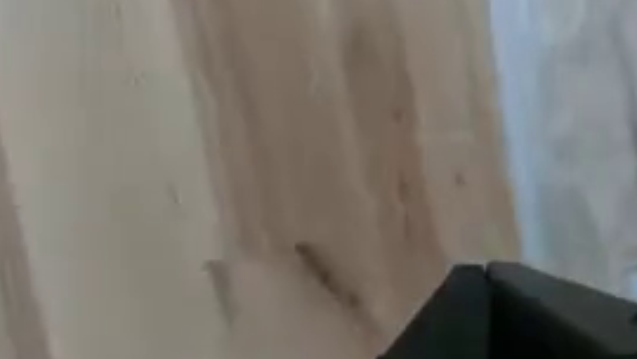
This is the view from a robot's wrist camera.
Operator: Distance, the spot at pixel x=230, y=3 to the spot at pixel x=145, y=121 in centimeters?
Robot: 3.6 centimeters
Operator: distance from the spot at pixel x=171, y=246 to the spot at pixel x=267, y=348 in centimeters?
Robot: 3.4 centimeters
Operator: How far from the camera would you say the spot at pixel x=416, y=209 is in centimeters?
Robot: 18.3 centimeters
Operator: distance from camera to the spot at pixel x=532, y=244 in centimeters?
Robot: 17.9 centimeters
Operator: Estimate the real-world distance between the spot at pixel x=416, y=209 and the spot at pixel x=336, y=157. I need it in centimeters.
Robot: 2.3 centimeters
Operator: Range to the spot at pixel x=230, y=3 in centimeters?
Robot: 18.7 centimeters
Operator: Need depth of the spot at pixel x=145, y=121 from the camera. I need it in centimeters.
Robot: 19.3 centimeters
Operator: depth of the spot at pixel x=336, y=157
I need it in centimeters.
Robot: 18.5 centimeters
